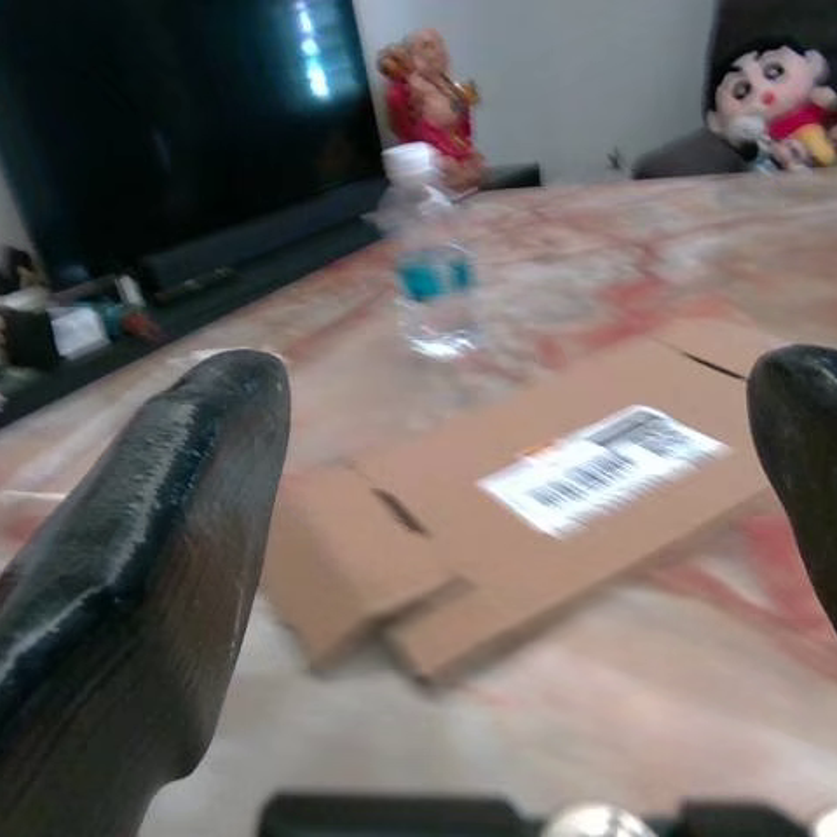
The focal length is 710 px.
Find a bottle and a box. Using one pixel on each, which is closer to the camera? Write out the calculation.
Bottle: at (415, 213), depth ≈ 43.5 cm
Box: at (443, 544), depth ≈ 27.5 cm
Depths: 27.5 < 43.5
Closer: box
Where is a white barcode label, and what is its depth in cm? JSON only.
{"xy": [571, 483], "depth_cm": 29.6}
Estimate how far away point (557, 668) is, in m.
0.225
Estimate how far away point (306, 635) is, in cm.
25.2
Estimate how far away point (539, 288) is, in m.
0.559
